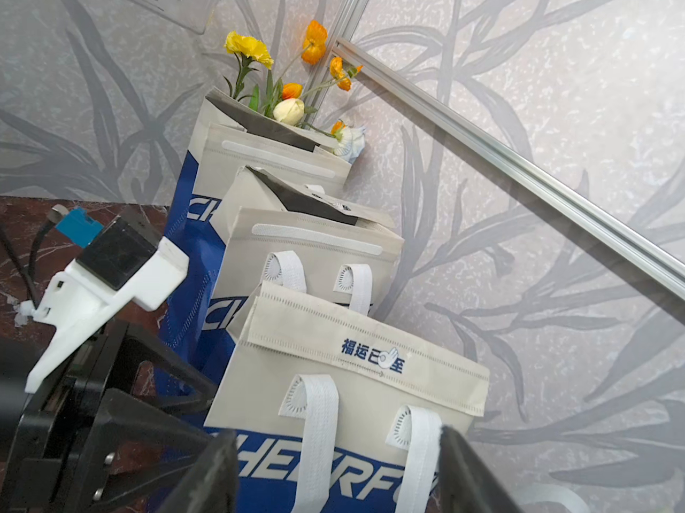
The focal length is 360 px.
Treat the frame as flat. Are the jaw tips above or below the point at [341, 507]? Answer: In the frame, the jaw tips are above the point at [341, 507].
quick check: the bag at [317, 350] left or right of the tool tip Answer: Easy: left.
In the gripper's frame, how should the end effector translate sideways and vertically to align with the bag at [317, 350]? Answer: You'd move 1.4 cm to the left and 8.6 cm down.
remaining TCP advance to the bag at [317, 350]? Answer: Something like 12.6 cm.
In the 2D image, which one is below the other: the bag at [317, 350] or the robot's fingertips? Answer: In the 2D image, the robot's fingertips are below the bag at [317, 350].
